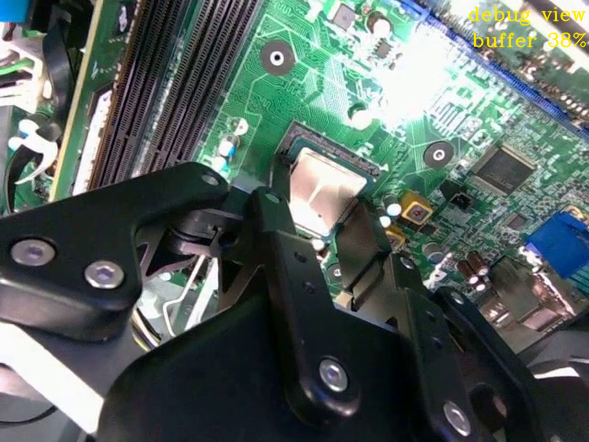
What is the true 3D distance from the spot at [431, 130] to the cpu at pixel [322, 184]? 4.8cm
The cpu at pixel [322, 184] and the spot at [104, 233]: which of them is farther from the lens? the cpu at pixel [322, 184]
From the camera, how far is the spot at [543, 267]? 17.3cm
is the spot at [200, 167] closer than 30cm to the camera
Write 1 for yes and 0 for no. 1
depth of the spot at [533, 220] 16.8cm
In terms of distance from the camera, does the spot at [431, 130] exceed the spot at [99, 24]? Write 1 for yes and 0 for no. 1
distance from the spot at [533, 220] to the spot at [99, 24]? 18.5cm
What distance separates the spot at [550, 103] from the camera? 12.5cm
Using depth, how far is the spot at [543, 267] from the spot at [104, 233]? 18.8cm
